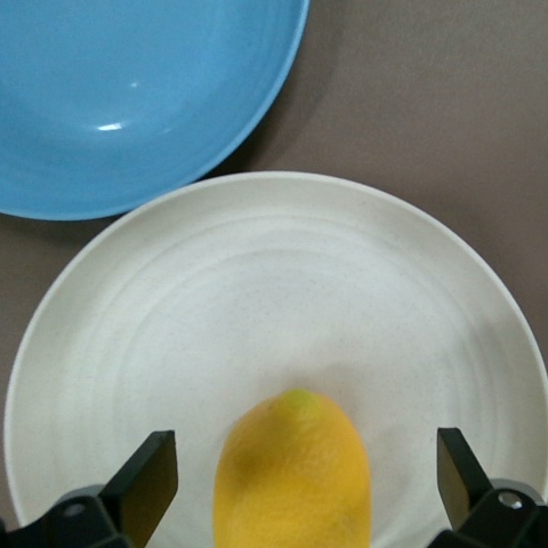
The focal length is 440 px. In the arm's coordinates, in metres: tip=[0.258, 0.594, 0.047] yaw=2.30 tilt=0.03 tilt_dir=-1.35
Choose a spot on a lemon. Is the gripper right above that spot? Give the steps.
Lemon: pixel (293, 480)
Going straight down, the gripper lands at: (307, 436)
Gap right in the picture ≈ -0.004 m
Gap up in the picture ≈ -0.009 m
Picture right, in the arm's axes = (cos(yaw), sin(yaw)) = (cos(2.30), sin(2.30)) = (-0.666, 0.746)
Picture up, in the arm's axes = (-sin(yaw), cos(yaw)) = (-0.746, -0.666)
Move = gap right × picture right + gap up × picture up = -0.004 × (-0.666, 0.746) + (-0.009) × (-0.746, -0.666) = (0.009, 0.003) m
Goal = tip + move = (0.258, 0.594) + (0.009, 0.003) = (0.267, 0.597) m
Length of the move = √(0.009² + 0.003²) = 0.009 m
Lined up (within 0.02 m)? 0.009 < 0.02, so yes
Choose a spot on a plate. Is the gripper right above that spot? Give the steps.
Plate: pixel (250, 285)
Going straight down, the gripper lands at: (307, 436)
Gap right in the picture ≈ -0.027 m
Gap up in the picture ≈ 0.052 m
Picture right, in the arm's axes = (cos(yaw), sin(yaw)) = (cos(2.30), sin(2.30)) = (-0.666, 0.746)
Picture up, in the arm's axes = (-sin(yaw), cos(yaw)) = (-0.746, -0.666)
Move = gap right × picture right + gap up × picture up = -0.027 × (-0.666, 0.746) + 0.052 × (-0.746, -0.666) = (-0.021, -0.055) m
Goal = tip + move = (0.258, 0.594) + (-0.021, -0.055) = (0.237, 0.539) m
Length of the move = √((-0.021)² + (-0.055)²) = 0.059 m
Lined up (within 0.02 m)? 0.059 ≥ 0.02, so no
